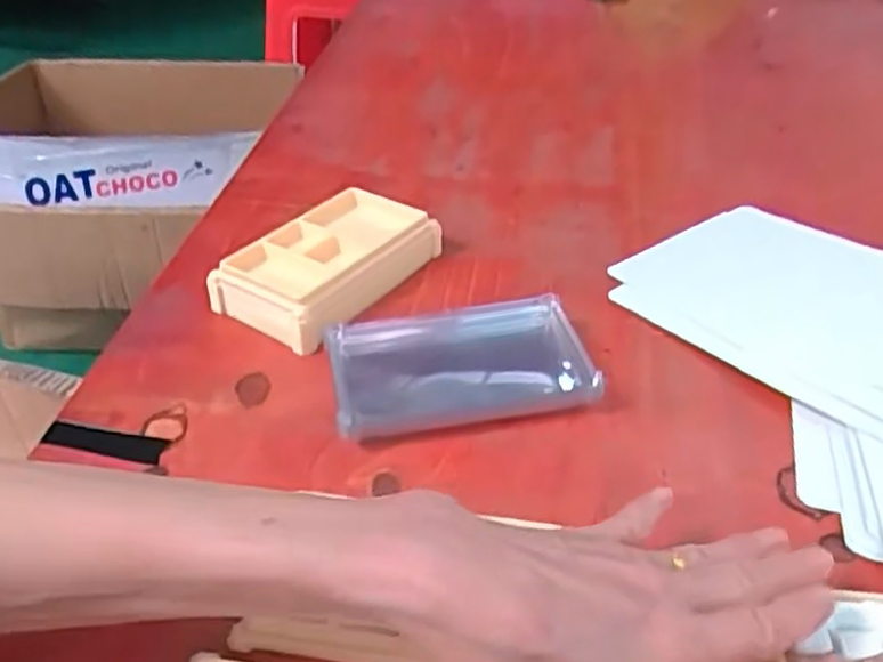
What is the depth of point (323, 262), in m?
0.49
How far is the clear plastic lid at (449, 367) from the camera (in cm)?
44.7
